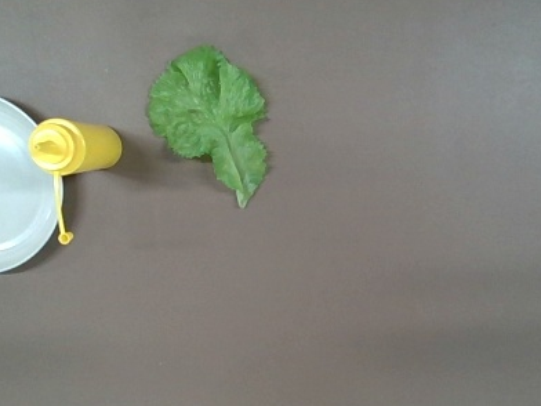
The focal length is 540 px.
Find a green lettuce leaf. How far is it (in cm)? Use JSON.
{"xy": [206, 108], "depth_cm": 57.3}
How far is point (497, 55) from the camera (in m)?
0.570
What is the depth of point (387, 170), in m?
0.596
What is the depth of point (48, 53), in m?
0.575
